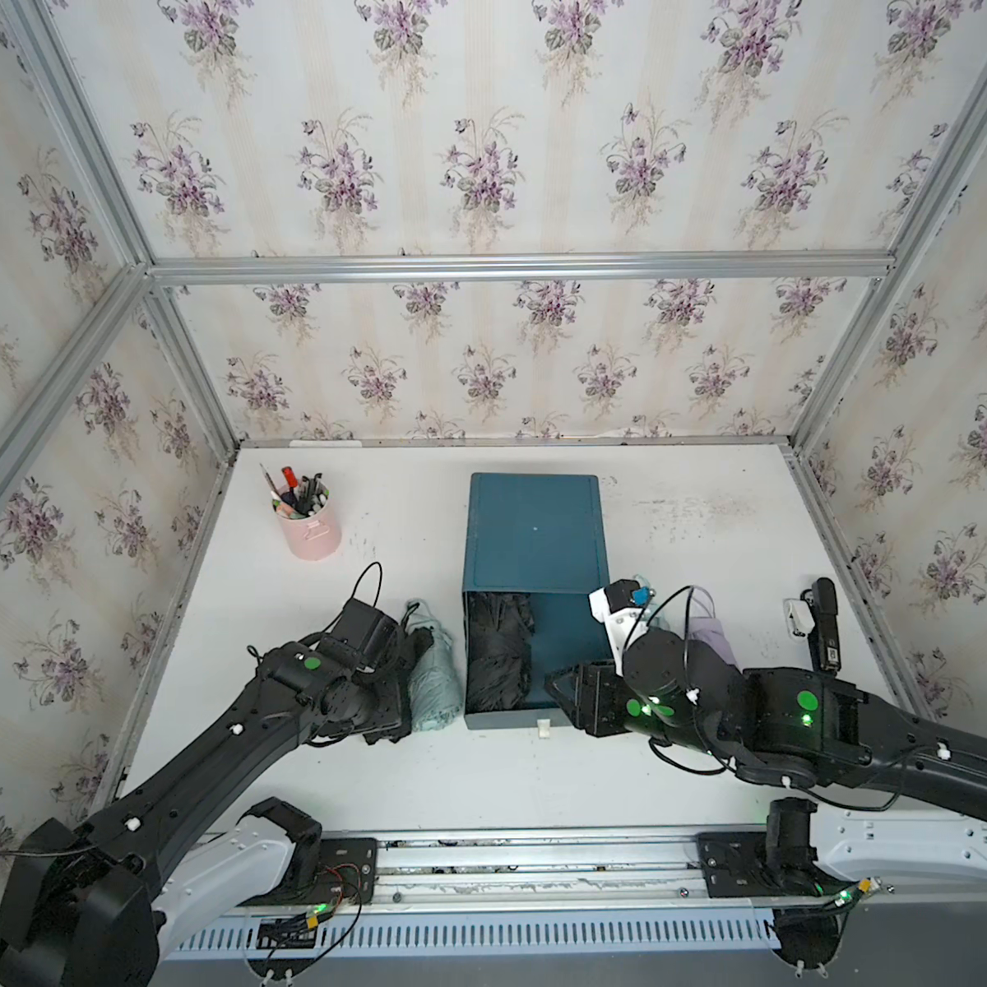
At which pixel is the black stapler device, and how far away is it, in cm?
(813, 617), 93.9 cm
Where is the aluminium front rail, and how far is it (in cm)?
(408, 873), 76.2 cm
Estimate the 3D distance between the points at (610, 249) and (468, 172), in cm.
25.5
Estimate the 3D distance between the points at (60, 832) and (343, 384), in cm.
87.3
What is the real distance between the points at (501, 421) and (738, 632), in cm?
60.0
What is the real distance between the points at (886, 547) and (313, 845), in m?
1.003
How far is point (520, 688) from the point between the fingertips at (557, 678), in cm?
6.0
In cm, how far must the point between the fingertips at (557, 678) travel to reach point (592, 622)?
9.1
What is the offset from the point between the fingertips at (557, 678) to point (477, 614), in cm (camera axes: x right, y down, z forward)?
-9.1, -5.4, 8.9
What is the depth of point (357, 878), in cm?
73.5
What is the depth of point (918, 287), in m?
0.954
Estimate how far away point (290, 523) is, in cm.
97.6
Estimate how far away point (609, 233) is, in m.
0.951
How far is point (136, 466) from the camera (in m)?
0.966
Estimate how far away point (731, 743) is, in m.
0.465
